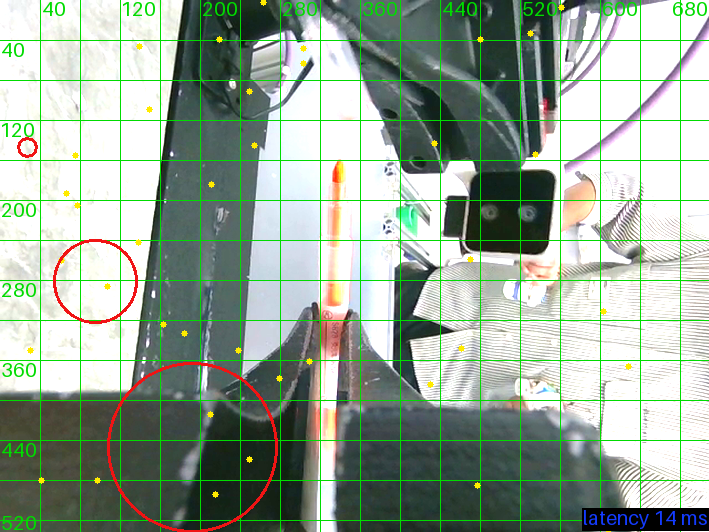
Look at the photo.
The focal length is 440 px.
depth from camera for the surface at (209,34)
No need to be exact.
41 cm

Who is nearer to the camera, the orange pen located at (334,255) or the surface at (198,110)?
the orange pen located at (334,255)

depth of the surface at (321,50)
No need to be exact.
10 cm

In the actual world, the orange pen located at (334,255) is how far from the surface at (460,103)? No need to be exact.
7 cm

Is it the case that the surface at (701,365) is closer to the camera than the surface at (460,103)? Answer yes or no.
no

